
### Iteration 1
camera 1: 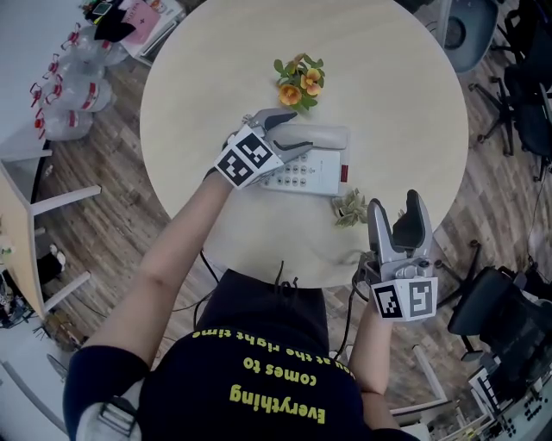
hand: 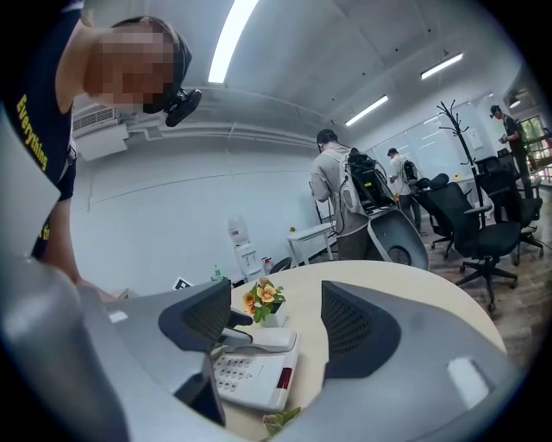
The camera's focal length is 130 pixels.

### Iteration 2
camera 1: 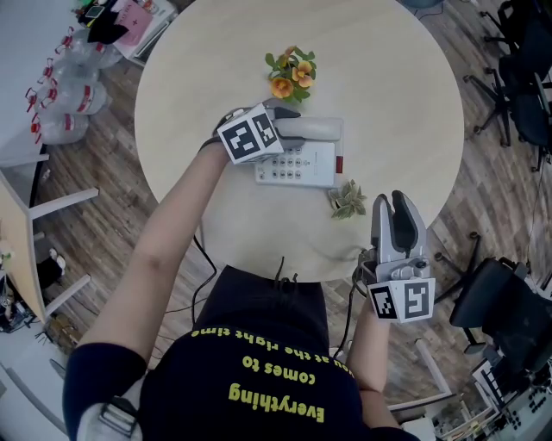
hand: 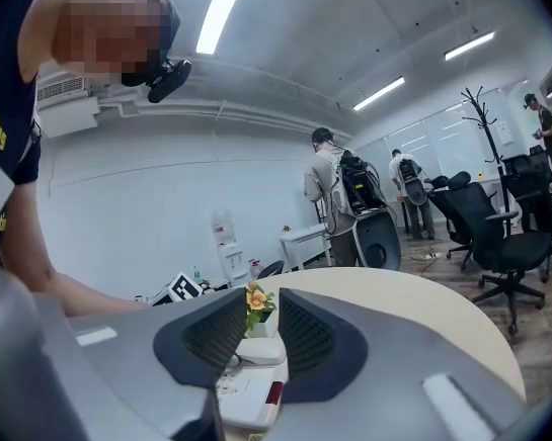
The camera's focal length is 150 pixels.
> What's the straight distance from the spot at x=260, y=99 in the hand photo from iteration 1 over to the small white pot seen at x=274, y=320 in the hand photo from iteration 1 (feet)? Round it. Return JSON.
{"estimate_ft": 11}
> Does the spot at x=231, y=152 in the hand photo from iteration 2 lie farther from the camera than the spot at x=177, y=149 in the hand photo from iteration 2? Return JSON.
{"estimate": true}
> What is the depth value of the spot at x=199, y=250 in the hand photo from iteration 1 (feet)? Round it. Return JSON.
{"estimate_ft": 6}
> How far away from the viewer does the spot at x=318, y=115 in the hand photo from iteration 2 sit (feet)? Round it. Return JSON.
{"estimate_ft": 12}
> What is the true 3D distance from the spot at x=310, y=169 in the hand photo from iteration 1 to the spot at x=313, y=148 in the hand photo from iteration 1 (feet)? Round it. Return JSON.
{"estimate_ft": 3}
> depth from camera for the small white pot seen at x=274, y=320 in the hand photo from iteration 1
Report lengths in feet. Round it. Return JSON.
{"estimate_ft": 1}
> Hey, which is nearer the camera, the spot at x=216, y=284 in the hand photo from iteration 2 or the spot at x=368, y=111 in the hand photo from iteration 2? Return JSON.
{"estimate": "spot at x=216, y=284 in the hand photo from iteration 2"}
